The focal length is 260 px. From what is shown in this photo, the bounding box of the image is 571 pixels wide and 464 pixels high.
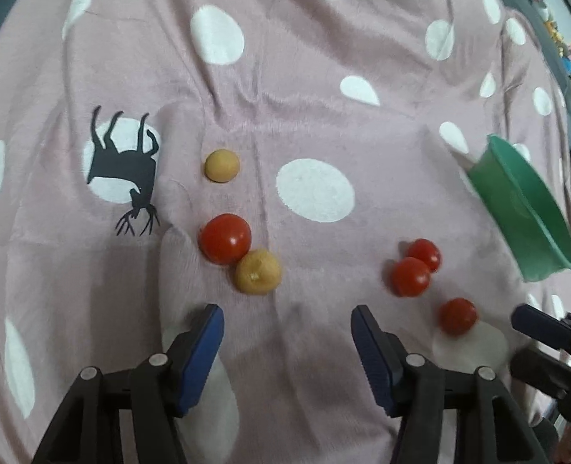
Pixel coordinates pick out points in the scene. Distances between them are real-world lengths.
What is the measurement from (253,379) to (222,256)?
71 mm

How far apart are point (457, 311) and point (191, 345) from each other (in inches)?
6.75

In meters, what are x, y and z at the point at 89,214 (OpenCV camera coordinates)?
(-0.141, -0.015, 0.144)

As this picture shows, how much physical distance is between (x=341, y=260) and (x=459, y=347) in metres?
0.111

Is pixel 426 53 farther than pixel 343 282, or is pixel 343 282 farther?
pixel 426 53

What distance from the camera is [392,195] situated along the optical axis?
224 mm

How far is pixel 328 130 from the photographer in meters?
0.250

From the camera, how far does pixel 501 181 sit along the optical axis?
18.4 cm

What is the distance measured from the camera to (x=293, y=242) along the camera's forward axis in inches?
6.94

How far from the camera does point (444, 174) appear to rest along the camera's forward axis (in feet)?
0.769

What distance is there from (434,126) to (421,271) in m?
0.320

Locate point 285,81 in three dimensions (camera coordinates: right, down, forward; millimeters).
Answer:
(-1, -156, 232)

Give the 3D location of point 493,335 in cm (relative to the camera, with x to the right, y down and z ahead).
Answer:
(15.9, 7.7, 13.5)

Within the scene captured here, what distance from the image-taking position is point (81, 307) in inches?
4.43

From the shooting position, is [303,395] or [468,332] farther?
[468,332]

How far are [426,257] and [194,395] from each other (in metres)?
0.173

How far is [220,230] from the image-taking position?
0.471ft

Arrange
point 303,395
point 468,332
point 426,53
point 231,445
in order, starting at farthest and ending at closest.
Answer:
point 426,53, point 468,332, point 303,395, point 231,445

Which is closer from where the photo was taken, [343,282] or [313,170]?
[343,282]

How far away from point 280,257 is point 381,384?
0.110 m

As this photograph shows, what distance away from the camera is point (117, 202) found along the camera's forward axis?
15.5 centimetres

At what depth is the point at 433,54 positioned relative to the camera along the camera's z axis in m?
0.268

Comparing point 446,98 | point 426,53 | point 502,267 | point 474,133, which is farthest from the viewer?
point 474,133
